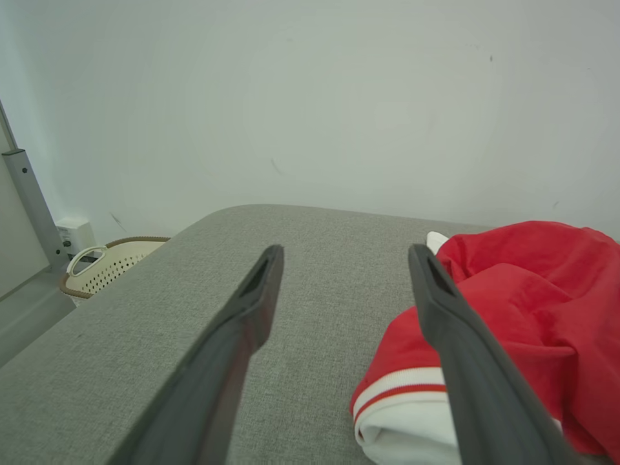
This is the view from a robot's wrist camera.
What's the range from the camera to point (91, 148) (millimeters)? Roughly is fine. 742mm
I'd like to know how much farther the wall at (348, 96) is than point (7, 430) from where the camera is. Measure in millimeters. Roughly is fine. 342mm
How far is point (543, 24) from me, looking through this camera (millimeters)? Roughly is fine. 435mm
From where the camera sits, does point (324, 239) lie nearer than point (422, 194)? yep
